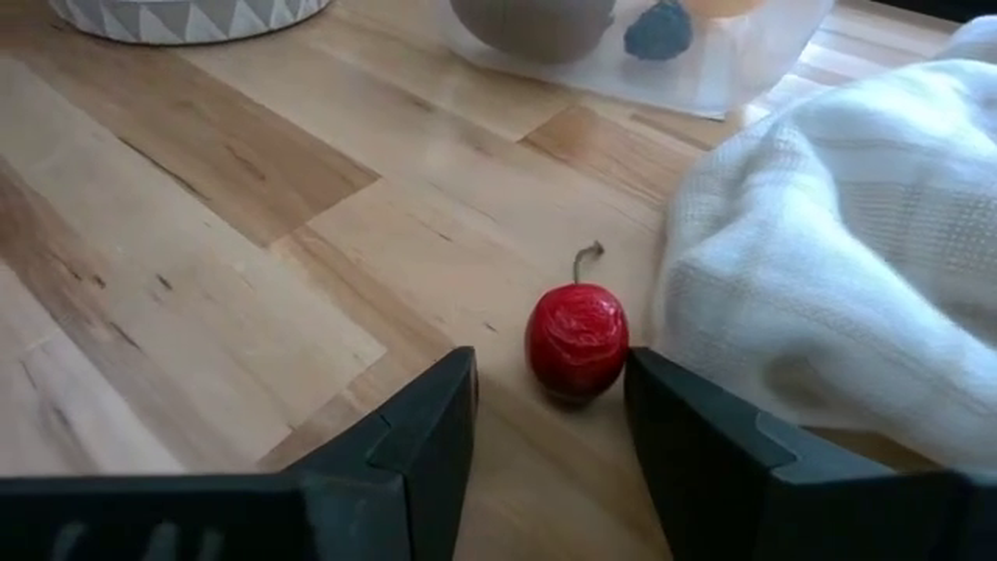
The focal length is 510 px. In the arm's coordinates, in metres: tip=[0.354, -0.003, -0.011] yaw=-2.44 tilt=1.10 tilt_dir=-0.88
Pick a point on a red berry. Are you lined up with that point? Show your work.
Red berry: at (577, 338)
Going straight down, the gripper lands at: (556, 367)
Gap right in the image ≈ 0.003 m
Gap up in the image ≈ -0.001 m
Image right, in the arm's axes = (cos(yaw), sin(yaw)) = (cos(-2.44), sin(-2.44)) = (-0.764, -0.645)
Image up, in the arm's axes = (-sin(yaw), cos(yaw)) = (0.645, -0.764)
Move = gap right × image right + gap up × image up = 0.003 × (-0.764, -0.645) + (-0.001) × (0.645, -0.764) = (-0.003, -0.001) m
Target = tip + move = (0.354, -0.003) + (-0.003, -0.001) = (0.351, -0.004) m
Distance to move = √((-0.003)² + (-0.001)²) = 0.003 m
Lined up (within 0.02 m)? 0.003 < 0.02, so yes
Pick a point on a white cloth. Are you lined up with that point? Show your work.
White cloth: at (843, 234)
Going straight down, the gripper lands at: (556, 367)
Gap right in the image ≈ 0.048 m
Gap up in the image ≈ 0.006 m
Image right, in the arm's axes = (cos(yaw), sin(yaw)) = (cos(-2.44), sin(-2.44)) = (-0.764, -0.645)
Image up, in the arm's axes = (-sin(yaw), cos(yaw)) = (0.645, -0.764)
Move = gap right × image right + gap up × image up = 0.048 × (-0.764, -0.645) + 0.006 × (0.645, -0.764) = (-0.033, -0.036) m
Target = tip + move = (0.354, -0.003) + (-0.033, -0.036) = (0.321, -0.039) m
Distance to move = √((-0.033)² + (-0.036)²) = 0.049 m
Lined up (within 0.02 m)? 0.049 ≥ 0.02, so no
